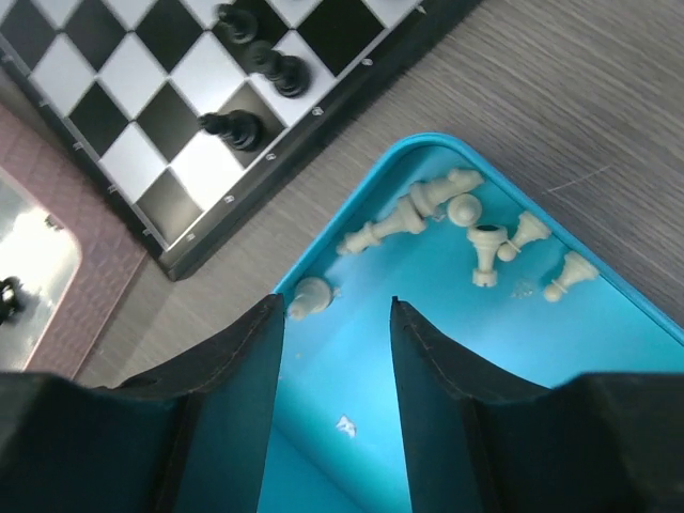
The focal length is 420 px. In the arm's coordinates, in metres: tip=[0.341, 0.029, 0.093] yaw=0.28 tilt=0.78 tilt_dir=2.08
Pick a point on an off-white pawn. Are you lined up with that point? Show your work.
Off-white pawn: at (429, 195)
Going straight down, the gripper lands at: (368, 274)
Error right in the image ~ 0.031 m
Error up in the image ~ 0.041 m
Image right, in the arm's axes = (cos(yaw), sin(yaw)) = (cos(0.28), sin(0.28)) = (0.961, 0.276)
Image up, in the arm's axes = (-sin(yaw), cos(yaw)) = (-0.276, 0.961)
Move = error right * image right + error up * image up = 0.031 * (0.961, 0.276) + 0.041 * (-0.276, 0.961) = (0.018, 0.048) m
Goal = tip + move = (0.341, 0.029) + (0.018, 0.048) = (0.359, 0.077) m
Length of the move = sqrt(0.018**2 + 0.048**2) = 0.051 m
Lined up (within 0.02 m)? 0.051 >= 0.02, so no
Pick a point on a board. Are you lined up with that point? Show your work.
Board: at (120, 74)
Going straight down, the gripper lands at: (368, 274)
Error right in the image ~ -0.133 m
Error up in the image ~ 0.104 m
Image right, in the arm's axes = (cos(yaw), sin(yaw)) = (cos(0.28), sin(0.28)) = (0.961, 0.276)
Image up, in the arm's axes = (-sin(yaw), cos(yaw)) = (-0.276, 0.961)
Move = error right * image right + error up * image up = -0.133 * (0.961, 0.276) + 0.104 * (-0.276, 0.961) = (-0.157, 0.063) m
Goal = tip + move = (0.341, 0.029) + (-0.157, 0.063) = (0.184, 0.092) m
Length of the move = sqrt((-0.157)**2 + 0.063**2) = 0.169 m
Lined up (within 0.02 m)? 0.169 >= 0.02, so no
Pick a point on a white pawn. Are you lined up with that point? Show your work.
White pawn: at (578, 269)
Going straight down, the gripper lands at: (368, 274)
Error right in the image ~ 0.097 m
Error up in the image ~ 0.008 m
Image right, in the arm's axes = (cos(yaw), sin(yaw)) = (cos(0.28), sin(0.28)) = (0.961, 0.276)
Image up, in the arm's axes = (-sin(yaw), cos(yaw)) = (-0.276, 0.961)
Move = error right * image right + error up * image up = 0.097 * (0.961, 0.276) + 0.008 * (-0.276, 0.961) = (0.091, 0.034) m
Goal = tip + move = (0.341, 0.029) + (0.091, 0.034) = (0.432, 0.063) m
Length of the move = sqrt(0.091**2 + 0.034**2) = 0.097 m
Lined up (within 0.02 m)? 0.097 >= 0.02, so no
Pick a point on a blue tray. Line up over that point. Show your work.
Blue tray: at (604, 326)
Going straight down, the gripper lands at: (368, 274)
Error right in the image ~ 0.114 m
Error up in the image ~ -0.019 m
Image right, in the arm's axes = (cos(yaw), sin(yaw)) = (cos(0.28), sin(0.28)) = (0.961, 0.276)
Image up, in the arm's axes = (-sin(yaw), cos(yaw)) = (-0.276, 0.961)
Move = error right * image right + error up * image up = 0.114 * (0.961, 0.276) + (-0.019) * (-0.276, 0.961) = (0.115, 0.013) m
Goal = tip + move = (0.341, 0.029) + (0.115, 0.013) = (0.456, 0.042) m
Length of the move = sqrt(0.115**2 + 0.013**2) = 0.116 m
Lined up before the move (within 0.02 m)? 0.116 >= 0.02, so no
